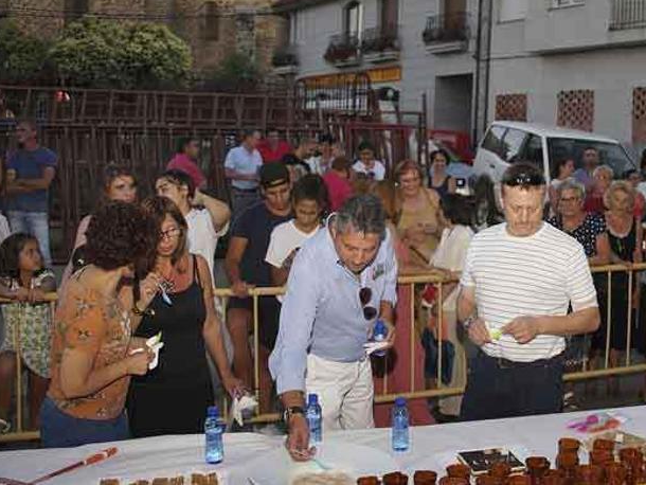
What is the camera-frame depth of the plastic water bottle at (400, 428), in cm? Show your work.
Edges: (400, 397), (400, 452)
Actual size across the view ≈ 21.2 cm
Size in pixels = 452 − 397 = 55 px
Focal length ≈ 840 px
Depth = focal length × actual size ÷ size in pixels = 840 × 21.2 ÷ 55 = 323.8 cm
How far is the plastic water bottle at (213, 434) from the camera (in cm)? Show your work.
Edges: (214, 405), (214, 464)
Actual size across the view ≈ 21.3 cm
Size in pixels = 464 − 405 = 59 px
Depth = focal length × actual size ÷ size in pixels = 840 × 21.3 ÷ 59 = 303.3 cm
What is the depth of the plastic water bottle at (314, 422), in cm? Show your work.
Edges: (310, 392), (316, 446)
Actual size across the view ≈ 21.7 cm
Size in pixels = √((316 − 310)² + (446 − 392)²) = 54 px
Depth = focal length × actual size ÷ size in pixels = 840 × 21.7 ÷ 54 = 337.6 cm
